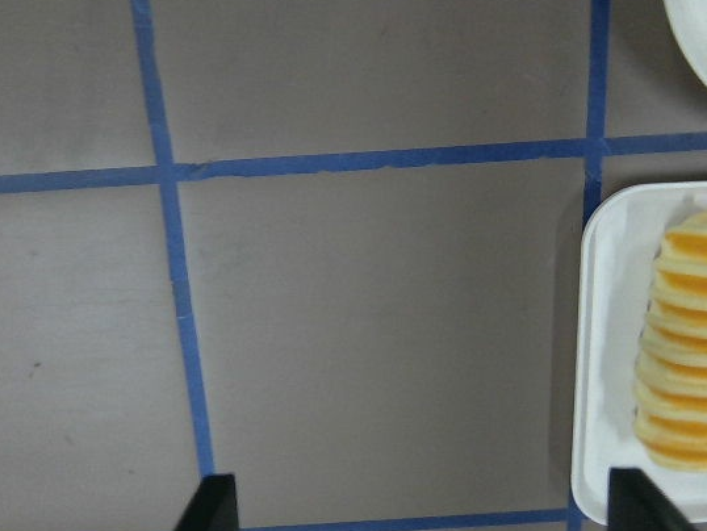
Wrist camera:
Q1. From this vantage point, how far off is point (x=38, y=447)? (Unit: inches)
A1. 15.5 in

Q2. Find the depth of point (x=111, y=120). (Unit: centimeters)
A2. 33.6 cm

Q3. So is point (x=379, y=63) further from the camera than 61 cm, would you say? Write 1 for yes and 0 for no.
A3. 0

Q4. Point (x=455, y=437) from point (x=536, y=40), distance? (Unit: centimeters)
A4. 24.1 cm

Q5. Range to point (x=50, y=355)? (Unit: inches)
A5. 14.8 in

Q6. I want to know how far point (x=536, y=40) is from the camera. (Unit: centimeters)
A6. 32.1 cm

